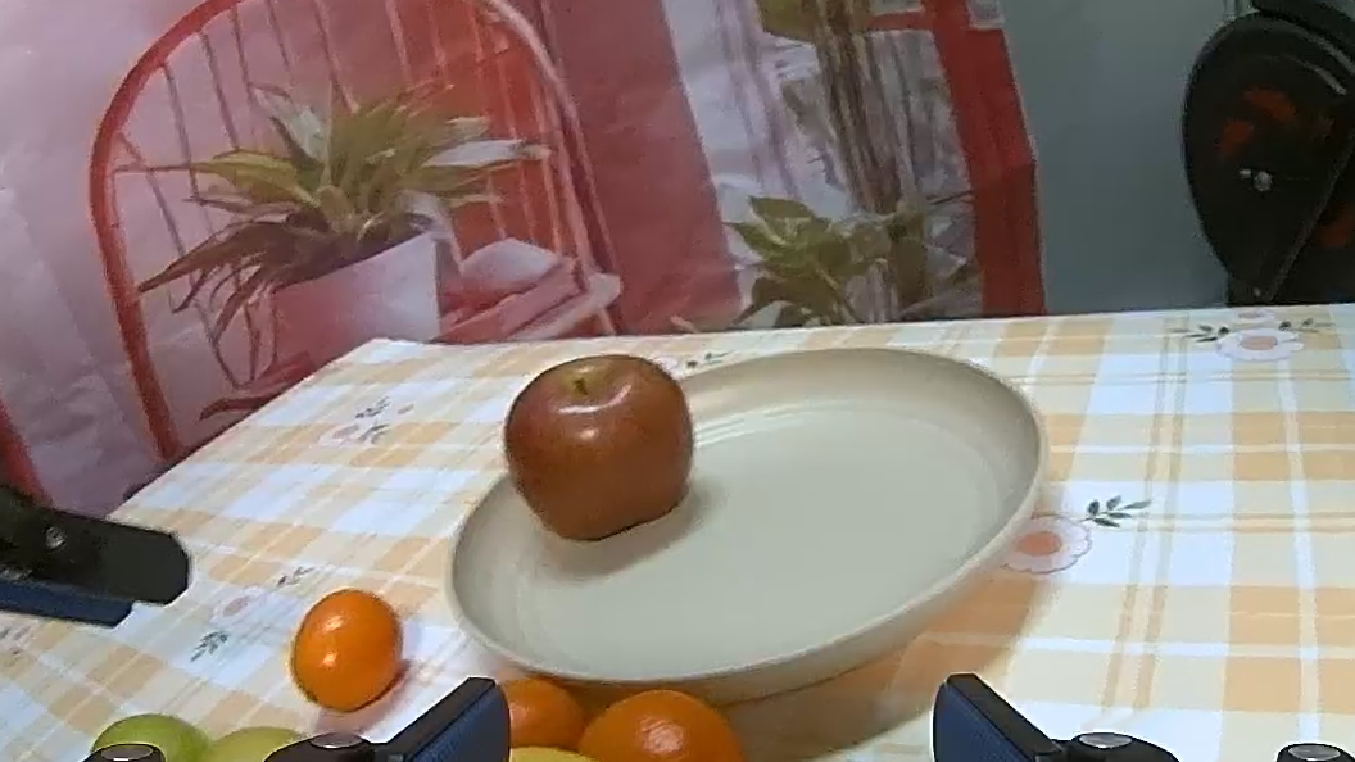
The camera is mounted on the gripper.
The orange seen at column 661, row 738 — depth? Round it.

20 centimetres

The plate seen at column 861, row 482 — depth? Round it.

32 centimetres

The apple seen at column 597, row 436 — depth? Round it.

31 centimetres

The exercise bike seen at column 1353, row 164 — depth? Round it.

97 centimetres

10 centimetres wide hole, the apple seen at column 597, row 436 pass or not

yes

